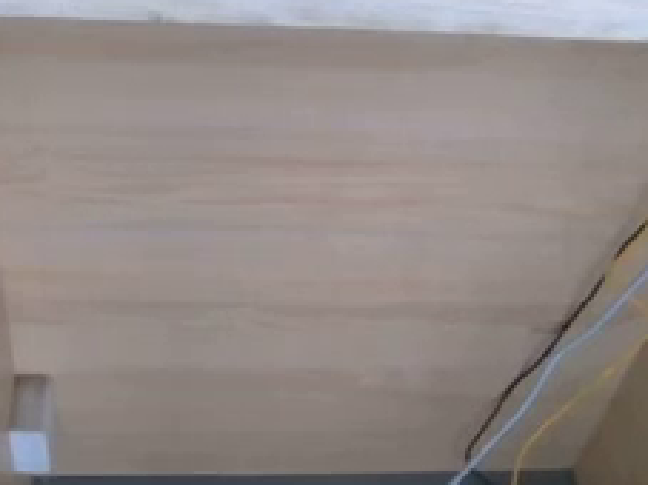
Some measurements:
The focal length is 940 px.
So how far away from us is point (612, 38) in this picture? 24.8 cm
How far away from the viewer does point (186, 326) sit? 101.2 cm
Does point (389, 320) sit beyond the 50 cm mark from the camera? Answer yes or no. Yes
